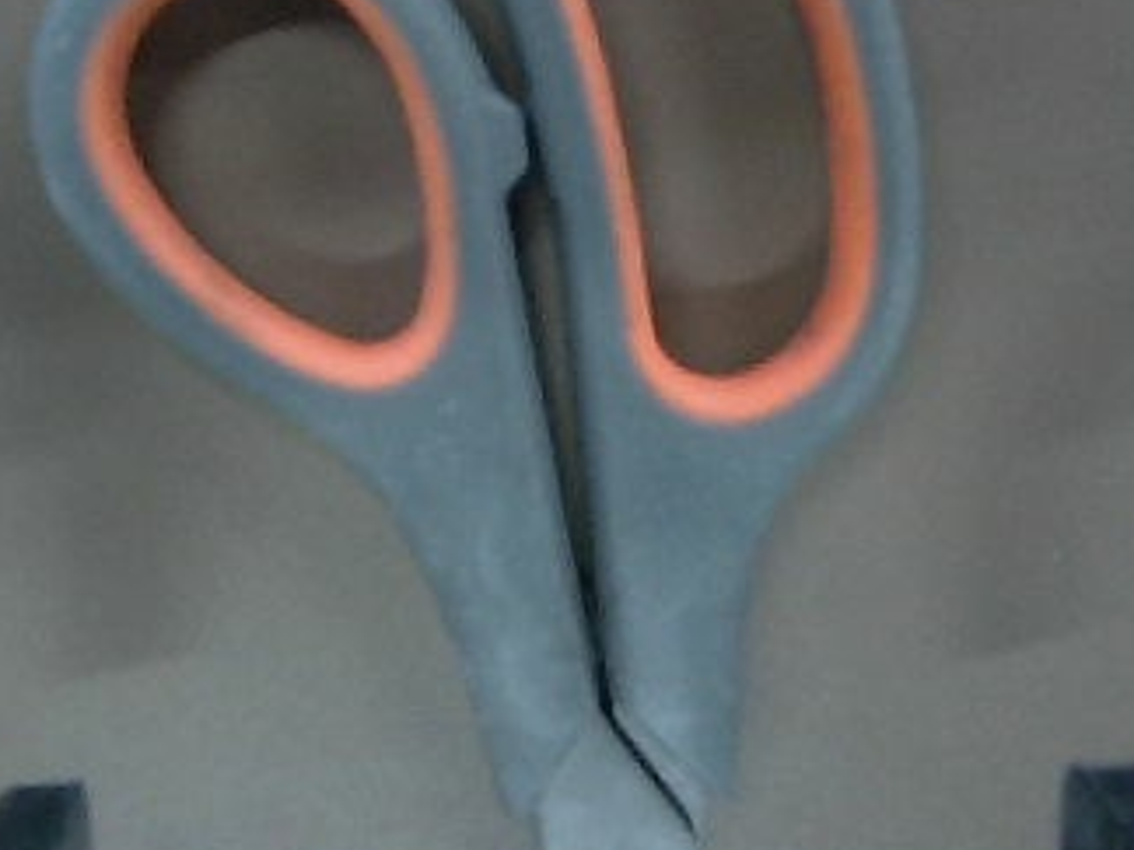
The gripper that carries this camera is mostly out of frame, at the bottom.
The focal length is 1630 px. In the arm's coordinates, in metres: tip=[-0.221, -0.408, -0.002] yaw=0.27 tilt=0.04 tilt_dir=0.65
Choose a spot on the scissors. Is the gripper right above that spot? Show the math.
Scissors: pixel (614, 701)
Spot straight below the gripper: (565, 821)
Gap right in the image ≈ 0.004 m
Gap up in the image ≈ 0.012 m
Image right, in the arm's axes = (cos(yaw), sin(yaw)) = (cos(0.27), sin(0.27)) = (0.964, 0.267)
Image up, in the arm's axes = (-sin(yaw), cos(yaw)) = (-0.267, 0.964)
Move = gap right * image right + gap up * image up = 0.004 * (0.964, 0.267) + 0.012 * (-0.267, 0.964) = (0.001, 0.013) m
Goal = tip + move = (-0.221, -0.408) + (0.001, 0.013) = (-0.220, -0.395) m
Distance to move = sqrt(0.001^2 + 0.013^2) = 0.013 m
Lined up (within 0.02 m)? 0.013 < 0.02, so yes
